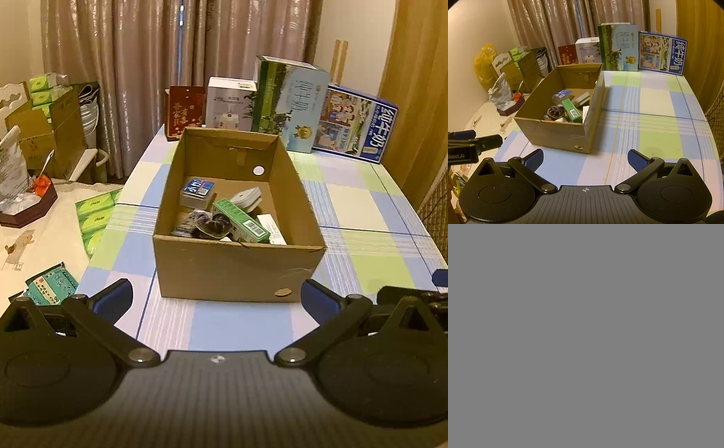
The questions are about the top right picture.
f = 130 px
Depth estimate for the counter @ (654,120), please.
Around 41.0 centimetres.
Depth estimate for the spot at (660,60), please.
Around 57.9 centimetres.
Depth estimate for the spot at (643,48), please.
Around 57.4 centimetres.
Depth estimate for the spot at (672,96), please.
Around 47.6 centimetres.
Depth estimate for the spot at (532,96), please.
Around 41.3 centimetres.
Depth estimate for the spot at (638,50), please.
Around 56.2 centimetres.
